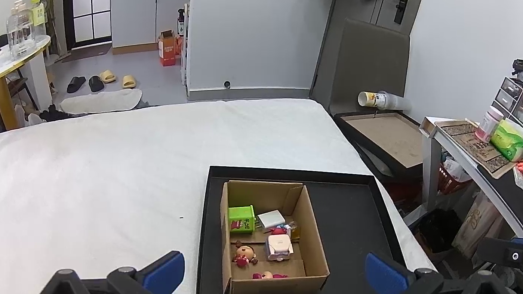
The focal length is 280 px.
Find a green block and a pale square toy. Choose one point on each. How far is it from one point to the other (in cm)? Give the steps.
Green block: at (241, 220), depth ≈ 49.9 cm
Pale square toy: at (278, 247), depth ≈ 47.9 cm
Gap in the image plane ≈ 8.1 cm
Depth gap = 49.9 - 47.9 = 2.0 cm
Total distance = √(gap in the image plane² + depth gap²) = √(8.1² + 2.0²) = 8.3 cm
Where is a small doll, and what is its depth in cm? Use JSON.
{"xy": [244, 255], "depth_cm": 46.8}
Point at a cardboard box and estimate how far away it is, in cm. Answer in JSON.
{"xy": [313, 236], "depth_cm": 47.1}
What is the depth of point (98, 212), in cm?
51.2
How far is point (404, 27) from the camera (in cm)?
106.6
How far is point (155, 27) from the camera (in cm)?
227.2
